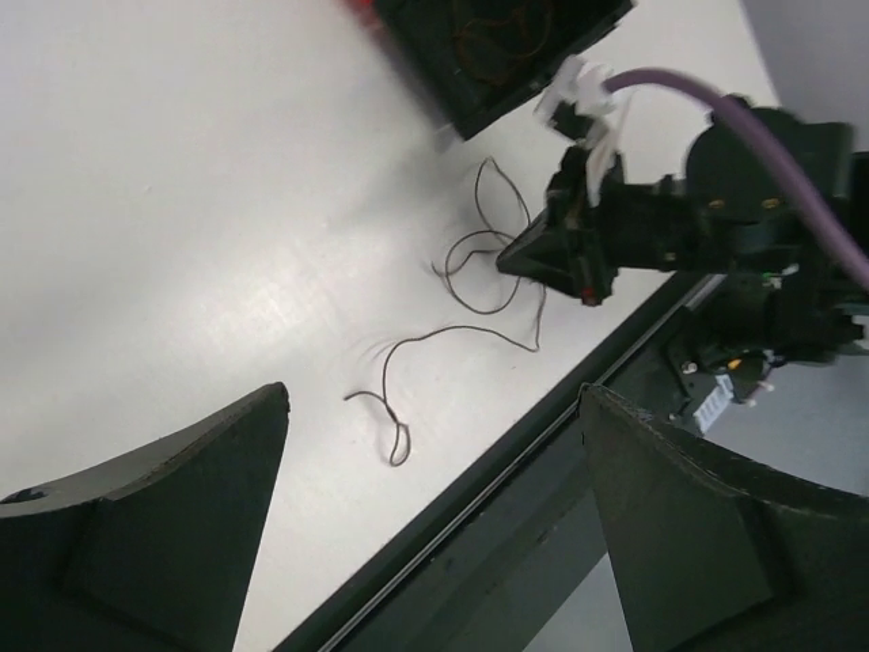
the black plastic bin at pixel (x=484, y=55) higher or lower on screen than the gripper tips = higher
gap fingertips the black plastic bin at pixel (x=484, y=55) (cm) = 40
